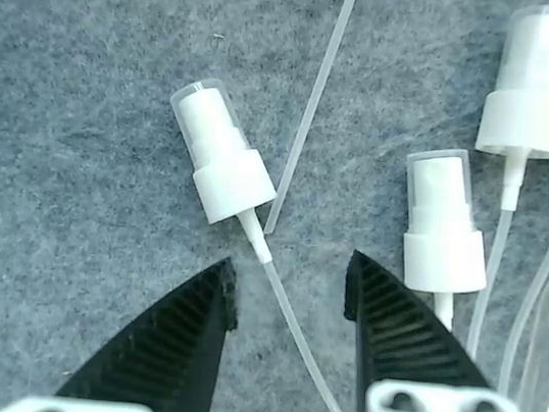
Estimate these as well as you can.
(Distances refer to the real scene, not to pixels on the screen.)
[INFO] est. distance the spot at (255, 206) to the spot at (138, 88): 2.2 inches
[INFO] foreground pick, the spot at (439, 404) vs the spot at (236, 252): the spot at (439, 404)
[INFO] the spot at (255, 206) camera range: 5.3 inches
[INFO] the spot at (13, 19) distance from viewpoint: 5.8 inches
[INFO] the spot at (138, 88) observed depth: 5.9 inches
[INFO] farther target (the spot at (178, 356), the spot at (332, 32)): the spot at (332, 32)
